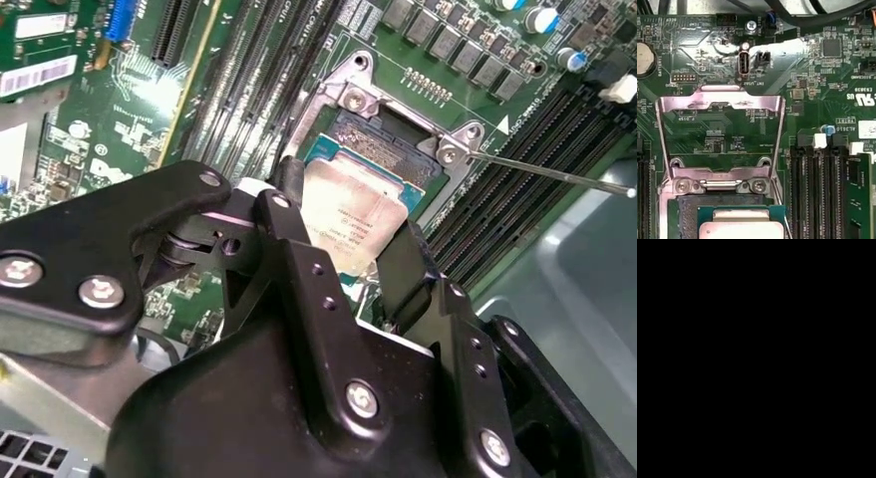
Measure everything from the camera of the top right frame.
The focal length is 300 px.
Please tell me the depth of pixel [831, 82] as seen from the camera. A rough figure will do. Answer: The distance between the lens and pixel [831, 82] is 20 centimetres.
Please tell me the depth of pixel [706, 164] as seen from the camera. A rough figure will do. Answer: The distance between the lens and pixel [706, 164] is 19 centimetres.
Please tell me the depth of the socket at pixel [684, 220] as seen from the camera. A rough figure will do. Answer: The distance between the lens and the socket at pixel [684, 220] is 18 centimetres.
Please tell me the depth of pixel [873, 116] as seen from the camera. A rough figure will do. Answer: The distance between the lens and pixel [873, 116] is 20 centimetres.
